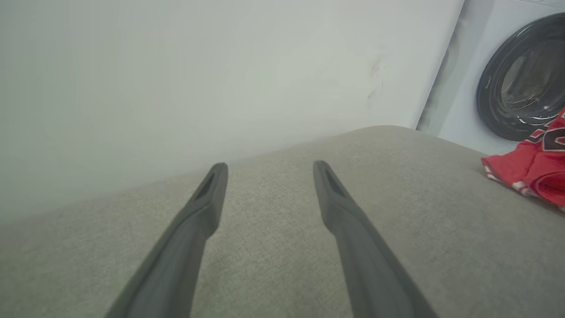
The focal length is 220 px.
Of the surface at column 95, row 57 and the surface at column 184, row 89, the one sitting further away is the surface at column 184, row 89.
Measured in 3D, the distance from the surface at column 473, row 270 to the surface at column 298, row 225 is 141 mm.
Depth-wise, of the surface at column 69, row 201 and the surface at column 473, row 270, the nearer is the surface at column 473, row 270.
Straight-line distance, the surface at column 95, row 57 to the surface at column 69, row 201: 225 mm.
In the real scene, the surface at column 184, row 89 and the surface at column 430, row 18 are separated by 787 mm, point to point.
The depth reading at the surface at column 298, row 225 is 193 mm.
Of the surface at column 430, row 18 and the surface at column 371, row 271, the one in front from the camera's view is the surface at column 371, row 271.
